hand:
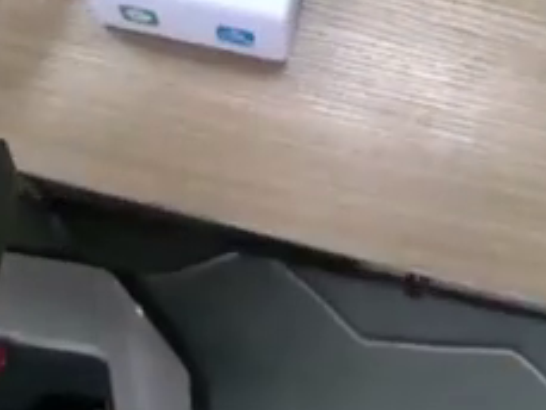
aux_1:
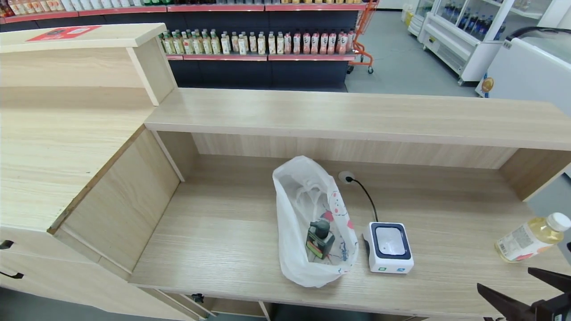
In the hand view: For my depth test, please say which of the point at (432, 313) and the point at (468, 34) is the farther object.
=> The point at (432, 313).
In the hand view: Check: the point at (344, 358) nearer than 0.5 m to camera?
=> Nope.
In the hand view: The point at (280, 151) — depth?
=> Approximately 0.372 m.
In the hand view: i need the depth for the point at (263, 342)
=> Approximately 1.109 m.
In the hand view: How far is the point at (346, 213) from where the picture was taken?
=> Approximately 0.369 m.
